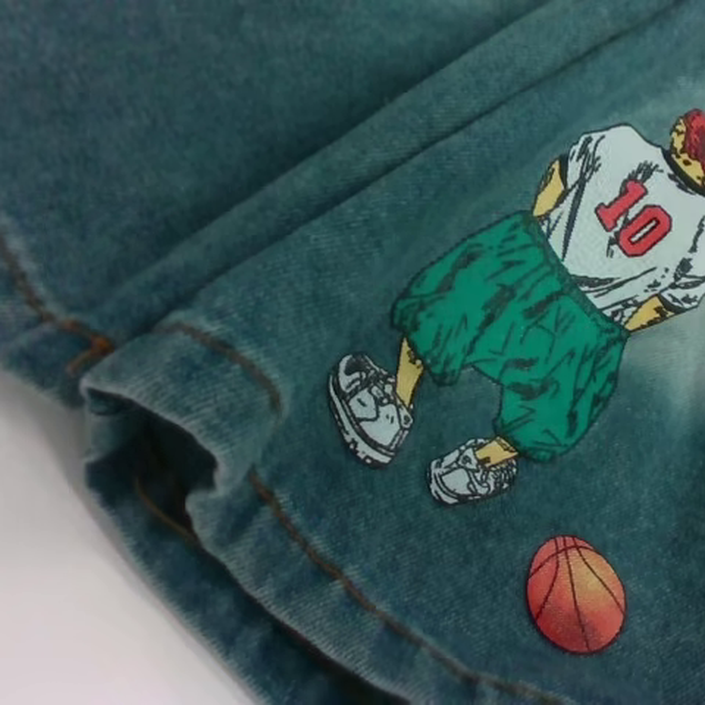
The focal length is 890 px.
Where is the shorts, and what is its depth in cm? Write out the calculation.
Location: (497, 309)
Endpoints: (446, 253), (588, 427)
Size in the image = sqrt((588 - 446)^2 + (427 - 253)^2) = 225 px
Physical size ≈ 5.6 cm
Depth = focal length * physical size / size in the image = 890 * 5.6 / 225 = 22.2 cm
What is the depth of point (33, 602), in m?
0.158
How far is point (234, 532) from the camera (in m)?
0.172
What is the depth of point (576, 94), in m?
0.221
